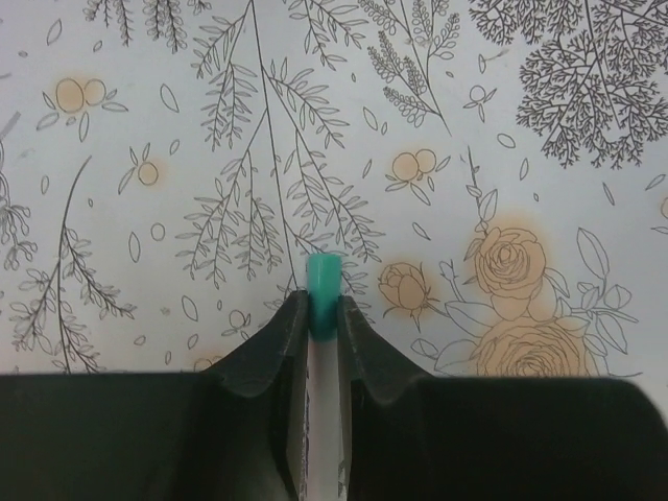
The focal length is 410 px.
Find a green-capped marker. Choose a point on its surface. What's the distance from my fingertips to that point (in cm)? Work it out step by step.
Where the fingertips would meet: at (322, 303), depth ≈ 14.9 cm
Green-capped marker: at (324, 268), depth ≈ 14.8 cm
Ahead = object depth - fingertip depth = 14.8 - 14.9 = -0.1 cm
Right of the fingertips ≈ 0.1 cm
Down from the fingertips ≈ -1.3 cm
Distance = √(ahead² + right² + down²) = √((-0.1)² + 0.1² + (-1.3)²) = 1.3 cm
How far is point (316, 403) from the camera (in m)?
0.158
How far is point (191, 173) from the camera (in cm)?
15.5
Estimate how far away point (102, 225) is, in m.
0.158
